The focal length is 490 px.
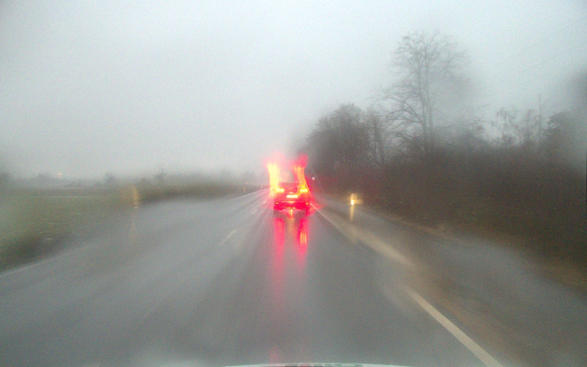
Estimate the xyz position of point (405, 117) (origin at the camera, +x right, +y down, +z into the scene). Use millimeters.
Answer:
(8403, -4683, 38787)

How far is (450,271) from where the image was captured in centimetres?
971

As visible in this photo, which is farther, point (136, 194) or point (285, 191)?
point (285, 191)

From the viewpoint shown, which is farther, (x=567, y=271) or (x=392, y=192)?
(x=392, y=192)

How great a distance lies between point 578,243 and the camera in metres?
11.4

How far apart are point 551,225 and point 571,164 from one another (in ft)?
56.9

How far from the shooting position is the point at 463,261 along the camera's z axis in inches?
424

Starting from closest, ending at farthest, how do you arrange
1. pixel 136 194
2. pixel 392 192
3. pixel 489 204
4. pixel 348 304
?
pixel 348 304
pixel 489 204
pixel 136 194
pixel 392 192

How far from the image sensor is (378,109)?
1566 inches

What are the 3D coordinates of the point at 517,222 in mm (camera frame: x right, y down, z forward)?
(6421, 1171, 14436)

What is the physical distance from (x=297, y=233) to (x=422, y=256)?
1175 cm

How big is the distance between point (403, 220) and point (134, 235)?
12385mm

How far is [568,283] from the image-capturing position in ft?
29.9

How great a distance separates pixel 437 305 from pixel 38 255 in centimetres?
981

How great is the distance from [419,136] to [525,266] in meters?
13.6

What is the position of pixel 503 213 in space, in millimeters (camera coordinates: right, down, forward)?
(7066, 1089, 17001)

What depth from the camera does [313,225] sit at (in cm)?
2259

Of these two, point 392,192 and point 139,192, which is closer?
point 139,192

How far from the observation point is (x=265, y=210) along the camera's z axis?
2249 centimetres

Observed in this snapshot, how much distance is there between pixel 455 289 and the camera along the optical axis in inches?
309

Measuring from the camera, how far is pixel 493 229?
15331 millimetres

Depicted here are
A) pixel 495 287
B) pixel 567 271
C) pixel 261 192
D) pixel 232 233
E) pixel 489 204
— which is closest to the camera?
pixel 495 287

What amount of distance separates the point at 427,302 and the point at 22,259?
907cm
